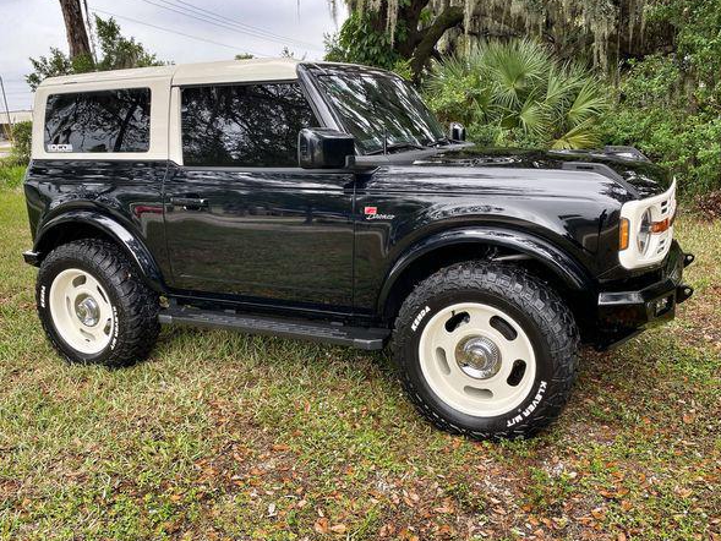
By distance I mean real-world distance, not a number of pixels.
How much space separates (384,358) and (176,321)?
1343 mm

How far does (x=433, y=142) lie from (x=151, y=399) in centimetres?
235

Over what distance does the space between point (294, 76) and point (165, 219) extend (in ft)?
3.70

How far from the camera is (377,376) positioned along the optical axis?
361cm

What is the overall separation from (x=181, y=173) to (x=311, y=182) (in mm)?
866

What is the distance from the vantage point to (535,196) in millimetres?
2609

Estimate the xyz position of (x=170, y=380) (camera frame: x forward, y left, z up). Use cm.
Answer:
(361, 117, -68)

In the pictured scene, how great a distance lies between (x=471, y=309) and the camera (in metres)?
2.82

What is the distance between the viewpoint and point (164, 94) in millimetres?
3451

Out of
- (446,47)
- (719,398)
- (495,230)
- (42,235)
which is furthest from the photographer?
(446,47)

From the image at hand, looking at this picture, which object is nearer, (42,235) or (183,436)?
(183,436)

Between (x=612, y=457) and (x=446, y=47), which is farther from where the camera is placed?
(x=446, y=47)

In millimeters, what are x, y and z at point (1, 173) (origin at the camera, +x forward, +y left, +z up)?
(14497, 8835, 2395)

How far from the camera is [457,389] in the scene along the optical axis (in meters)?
2.99

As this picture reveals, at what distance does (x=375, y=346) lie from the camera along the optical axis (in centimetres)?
302

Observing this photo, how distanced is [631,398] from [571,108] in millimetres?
6336

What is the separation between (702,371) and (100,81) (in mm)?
4114

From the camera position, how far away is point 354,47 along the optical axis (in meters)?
11.2

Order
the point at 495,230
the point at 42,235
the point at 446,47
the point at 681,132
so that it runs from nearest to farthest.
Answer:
the point at 495,230 → the point at 42,235 → the point at 681,132 → the point at 446,47

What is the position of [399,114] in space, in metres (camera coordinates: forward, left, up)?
(3.68, -0.25, 0.99)

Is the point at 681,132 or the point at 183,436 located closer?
the point at 183,436

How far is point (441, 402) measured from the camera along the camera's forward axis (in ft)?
9.61

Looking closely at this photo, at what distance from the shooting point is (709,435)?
2.88 m
